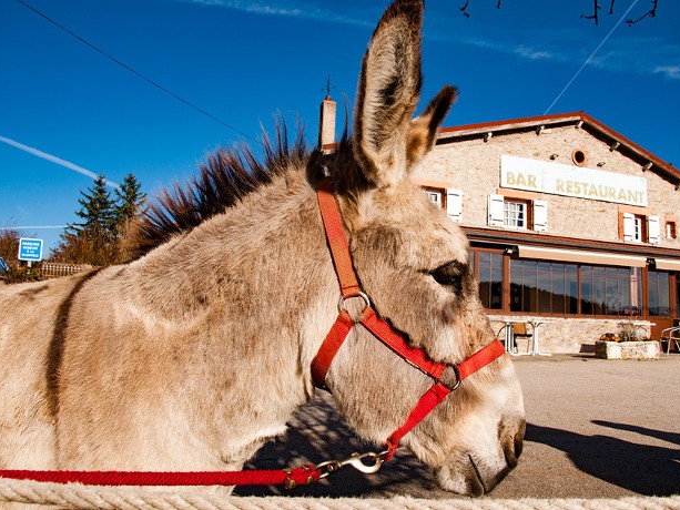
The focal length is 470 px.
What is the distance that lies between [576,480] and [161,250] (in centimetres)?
510

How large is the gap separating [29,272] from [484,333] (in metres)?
16.4

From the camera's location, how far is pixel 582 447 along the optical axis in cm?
623

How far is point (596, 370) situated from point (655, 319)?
37.0 feet

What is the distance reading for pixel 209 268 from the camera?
1675mm

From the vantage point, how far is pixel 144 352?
1553 mm

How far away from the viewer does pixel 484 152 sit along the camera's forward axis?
21664 mm

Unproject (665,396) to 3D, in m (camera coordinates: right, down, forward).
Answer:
(7.07, 3.07, 10.11)

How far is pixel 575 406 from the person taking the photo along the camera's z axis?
8.84 metres

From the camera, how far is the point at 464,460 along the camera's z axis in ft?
5.36

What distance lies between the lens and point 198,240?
183cm

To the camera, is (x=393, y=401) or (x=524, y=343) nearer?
(x=393, y=401)

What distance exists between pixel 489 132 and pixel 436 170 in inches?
134

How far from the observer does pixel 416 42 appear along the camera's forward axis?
1471 millimetres

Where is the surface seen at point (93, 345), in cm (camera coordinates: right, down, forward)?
(-83, 30, 157)

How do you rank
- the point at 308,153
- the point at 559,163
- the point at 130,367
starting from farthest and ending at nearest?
the point at 559,163 → the point at 308,153 → the point at 130,367

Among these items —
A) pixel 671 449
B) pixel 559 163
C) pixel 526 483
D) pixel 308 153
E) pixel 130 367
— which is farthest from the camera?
pixel 559 163

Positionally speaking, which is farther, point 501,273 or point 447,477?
point 501,273

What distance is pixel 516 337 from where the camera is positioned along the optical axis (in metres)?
18.9

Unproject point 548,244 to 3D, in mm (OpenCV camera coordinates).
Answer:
(8964, -455, 19990)

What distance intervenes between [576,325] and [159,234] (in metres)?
22.0

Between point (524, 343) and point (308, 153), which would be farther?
point (524, 343)

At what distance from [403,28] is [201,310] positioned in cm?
115
